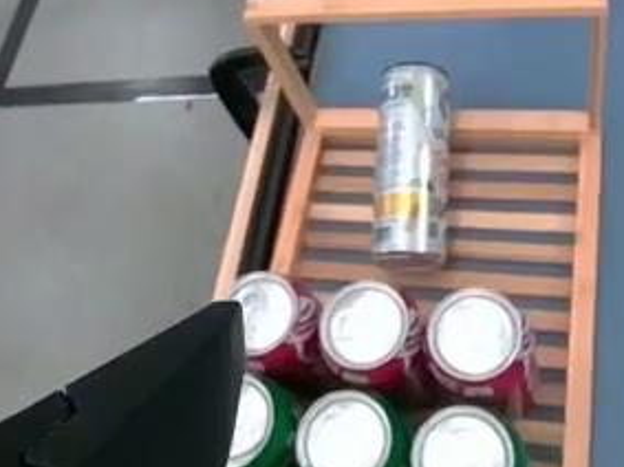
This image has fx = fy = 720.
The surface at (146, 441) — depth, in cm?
About 7.5 cm.

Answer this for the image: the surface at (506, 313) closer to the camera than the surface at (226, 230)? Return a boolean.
True

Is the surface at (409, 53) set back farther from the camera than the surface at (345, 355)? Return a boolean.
True

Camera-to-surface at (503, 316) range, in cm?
That's 40.2 cm.

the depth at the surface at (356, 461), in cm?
Its depth is about 39.1 cm.

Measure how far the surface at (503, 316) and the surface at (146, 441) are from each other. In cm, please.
I'd say 35.2 cm.

